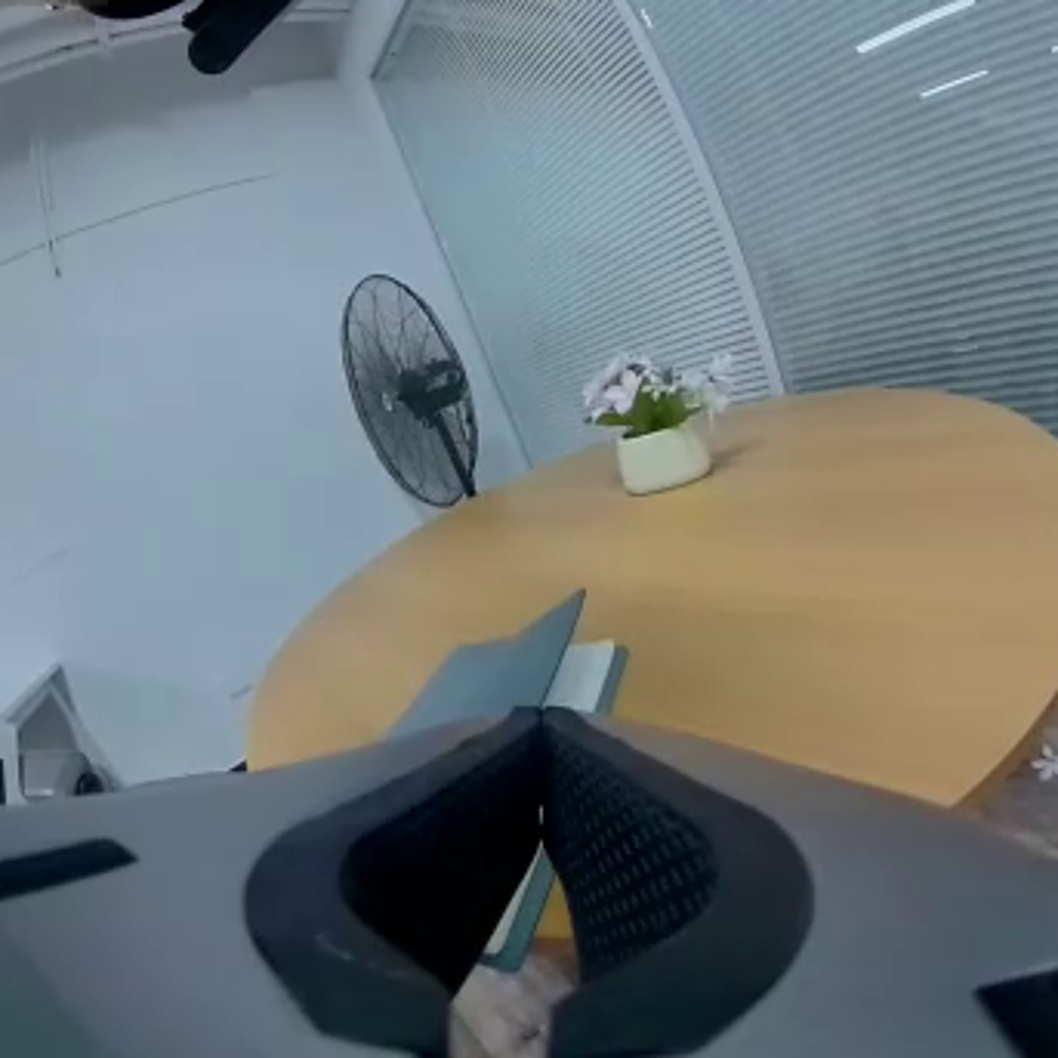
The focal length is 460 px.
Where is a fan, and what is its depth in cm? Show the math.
Position in the image: (405, 377)
Endpoints: (355, 405), (465, 375)
Size in the image = √((465 - 355)² + (405 - 375)²) = 114 px
Physical size ≈ 38.5 cm
Depth = focal length · physical size / size in the image = 460 · 38.5 / 114 = 155.4 cm
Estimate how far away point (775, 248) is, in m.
0.817
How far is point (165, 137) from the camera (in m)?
1.288
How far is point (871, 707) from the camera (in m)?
0.191
